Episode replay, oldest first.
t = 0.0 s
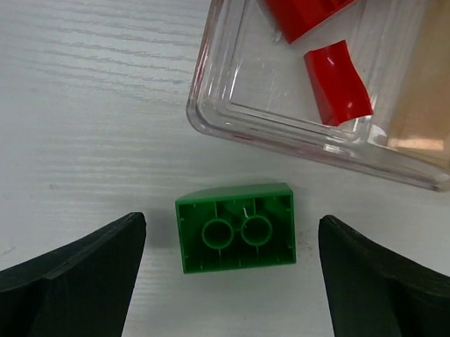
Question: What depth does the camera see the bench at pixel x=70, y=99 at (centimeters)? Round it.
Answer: 15

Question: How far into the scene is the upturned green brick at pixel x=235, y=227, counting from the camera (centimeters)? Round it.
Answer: 14

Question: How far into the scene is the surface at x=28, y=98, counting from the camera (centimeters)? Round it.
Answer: 15

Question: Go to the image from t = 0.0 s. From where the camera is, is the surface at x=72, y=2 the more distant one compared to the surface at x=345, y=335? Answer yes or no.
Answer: Yes

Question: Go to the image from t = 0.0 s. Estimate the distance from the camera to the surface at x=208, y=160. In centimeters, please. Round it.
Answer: 16

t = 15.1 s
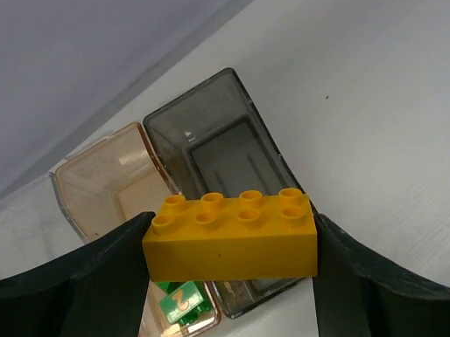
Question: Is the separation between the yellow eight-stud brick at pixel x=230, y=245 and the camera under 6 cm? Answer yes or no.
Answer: No

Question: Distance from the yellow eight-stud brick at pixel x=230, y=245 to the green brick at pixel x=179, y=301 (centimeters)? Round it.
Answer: 15

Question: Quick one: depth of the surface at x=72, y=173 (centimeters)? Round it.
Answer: 28

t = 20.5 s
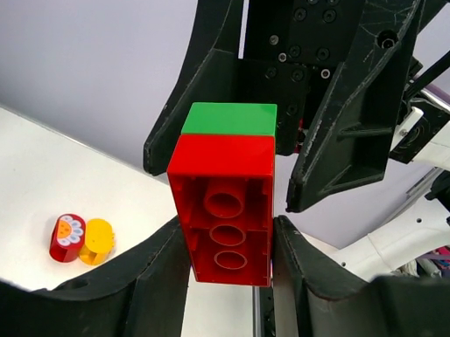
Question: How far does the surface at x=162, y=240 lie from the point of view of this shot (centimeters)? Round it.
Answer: 11

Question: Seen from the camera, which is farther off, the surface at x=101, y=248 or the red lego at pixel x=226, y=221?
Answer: surface at x=101, y=248

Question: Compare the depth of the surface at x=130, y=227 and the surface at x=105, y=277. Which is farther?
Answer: surface at x=130, y=227

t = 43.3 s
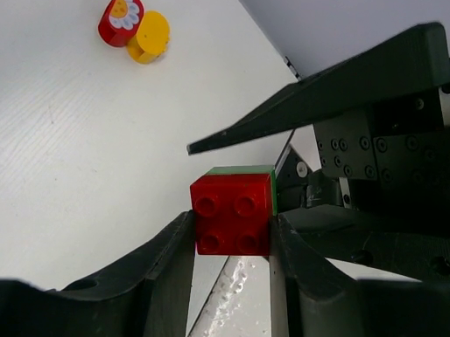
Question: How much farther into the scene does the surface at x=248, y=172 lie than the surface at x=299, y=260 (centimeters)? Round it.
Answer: 6

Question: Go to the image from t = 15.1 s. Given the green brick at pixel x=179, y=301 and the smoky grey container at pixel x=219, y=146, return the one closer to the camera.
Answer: green brick

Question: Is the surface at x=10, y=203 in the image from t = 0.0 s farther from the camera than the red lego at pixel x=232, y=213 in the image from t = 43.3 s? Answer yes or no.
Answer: Yes

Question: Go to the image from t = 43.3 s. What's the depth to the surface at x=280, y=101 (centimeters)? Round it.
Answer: 15

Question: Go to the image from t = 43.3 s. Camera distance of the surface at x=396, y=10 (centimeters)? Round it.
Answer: 54

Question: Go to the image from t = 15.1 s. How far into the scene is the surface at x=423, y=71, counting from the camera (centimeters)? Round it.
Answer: 28

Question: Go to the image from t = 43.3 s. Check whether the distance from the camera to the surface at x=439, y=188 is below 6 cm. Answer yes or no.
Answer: No

